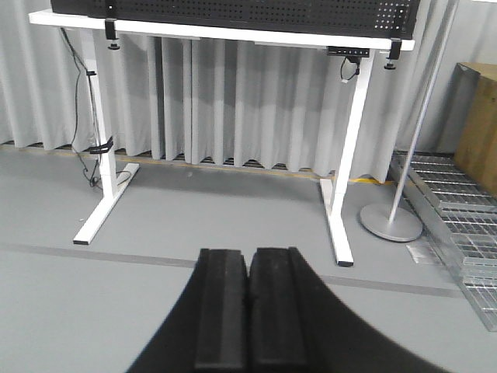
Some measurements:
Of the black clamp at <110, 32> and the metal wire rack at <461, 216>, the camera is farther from the metal wire rack.
